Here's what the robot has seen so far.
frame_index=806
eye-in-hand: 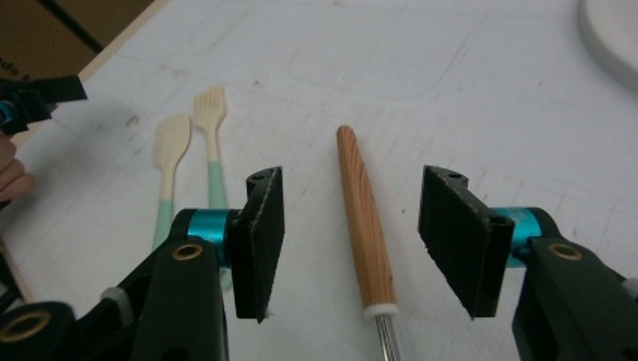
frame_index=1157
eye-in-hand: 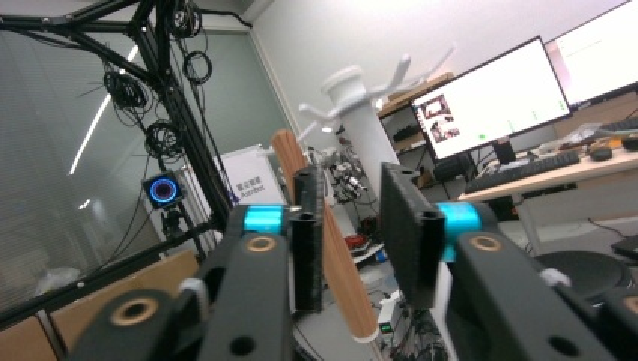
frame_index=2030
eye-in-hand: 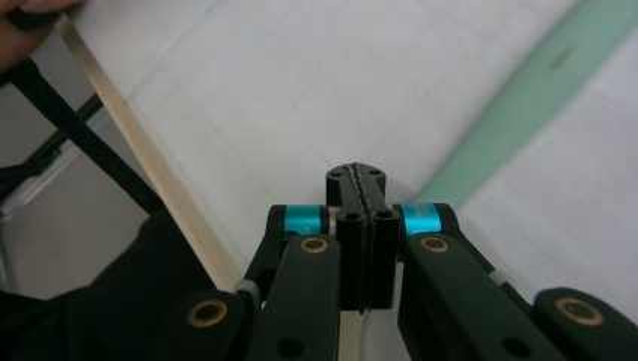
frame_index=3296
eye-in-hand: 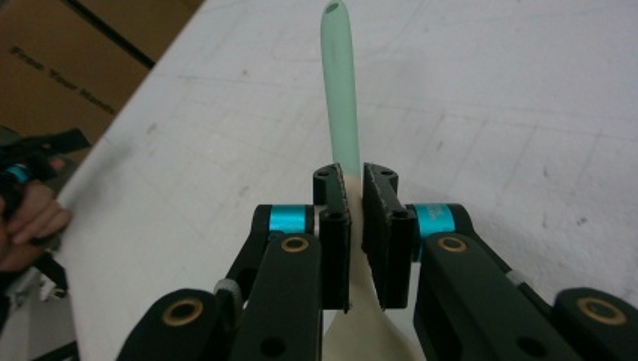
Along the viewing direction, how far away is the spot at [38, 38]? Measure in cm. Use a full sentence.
The camera is separated from the spot at [38, 38] by 148 centimetres.
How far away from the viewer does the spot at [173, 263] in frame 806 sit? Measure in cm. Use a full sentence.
The camera depth at the spot at [173, 263] in frame 806 is 6 centimetres.
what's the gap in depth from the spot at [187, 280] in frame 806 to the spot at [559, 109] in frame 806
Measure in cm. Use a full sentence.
Along the optical axis, the spot at [559, 109] in frame 806 is offset behind the spot at [187, 280] in frame 806 by 13 centimetres.
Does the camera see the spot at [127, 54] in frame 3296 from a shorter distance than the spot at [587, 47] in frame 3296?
no
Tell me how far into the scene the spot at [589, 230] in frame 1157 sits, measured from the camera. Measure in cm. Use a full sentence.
The z-distance from the camera to the spot at [589, 230] in frame 1157 is 195 centimetres.
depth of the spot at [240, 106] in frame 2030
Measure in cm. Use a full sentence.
The camera is separated from the spot at [240, 106] in frame 2030 by 14 centimetres.
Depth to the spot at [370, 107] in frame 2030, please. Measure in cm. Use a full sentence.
The picture puts the spot at [370, 107] in frame 2030 at a depth of 12 centimetres.
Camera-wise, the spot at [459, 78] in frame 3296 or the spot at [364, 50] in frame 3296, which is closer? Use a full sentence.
The nearer to the camera, of the spot at [459, 78] in frame 3296 and the spot at [364, 50] in frame 3296, is the spot at [459, 78] in frame 3296.
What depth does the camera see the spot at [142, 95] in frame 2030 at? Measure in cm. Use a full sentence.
The distance from the camera to the spot at [142, 95] in frame 2030 is 17 centimetres.
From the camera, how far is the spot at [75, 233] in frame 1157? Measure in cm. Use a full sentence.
From where the picture was taken, the spot at [75, 233] in frame 1157 is about 233 centimetres away.
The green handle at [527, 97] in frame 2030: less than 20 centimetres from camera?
yes
